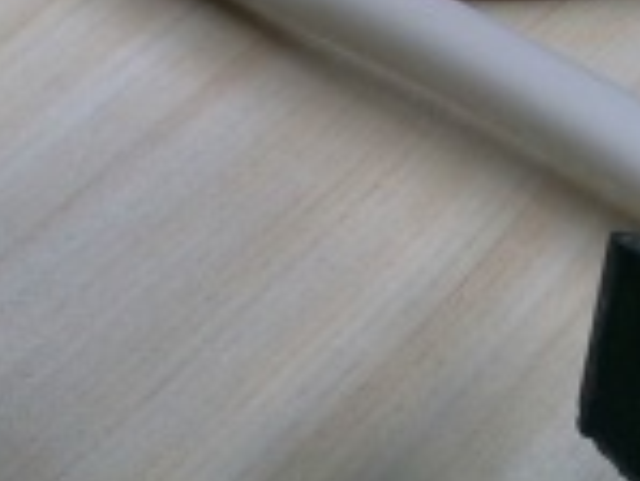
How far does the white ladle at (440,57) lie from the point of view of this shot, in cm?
13.8 cm
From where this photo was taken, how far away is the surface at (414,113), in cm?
15.0 cm
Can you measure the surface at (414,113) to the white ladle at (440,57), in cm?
1.4 cm
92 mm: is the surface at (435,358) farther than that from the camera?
yes
